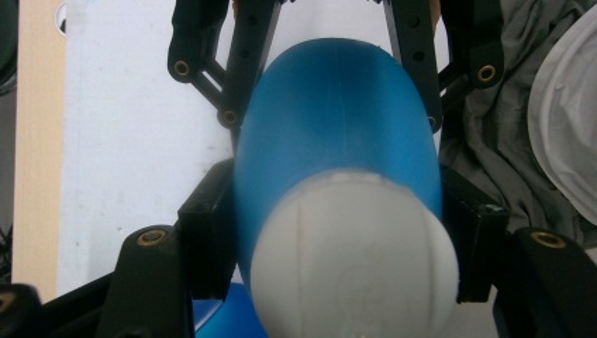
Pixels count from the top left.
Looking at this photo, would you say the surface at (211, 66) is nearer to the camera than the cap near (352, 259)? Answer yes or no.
No.

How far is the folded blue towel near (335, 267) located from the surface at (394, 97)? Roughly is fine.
I don't see any folded blue towel in this image.

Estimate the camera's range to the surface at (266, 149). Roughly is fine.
7 centimetres.

